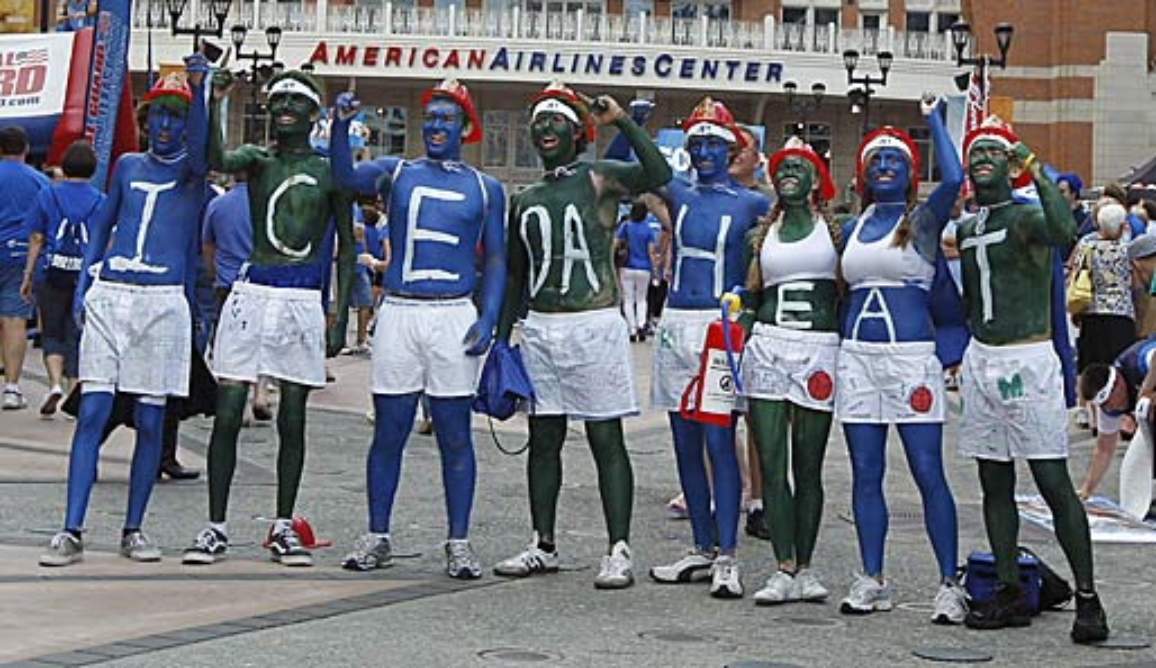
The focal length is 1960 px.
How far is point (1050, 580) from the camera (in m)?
8.477
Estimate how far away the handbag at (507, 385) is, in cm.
884.4
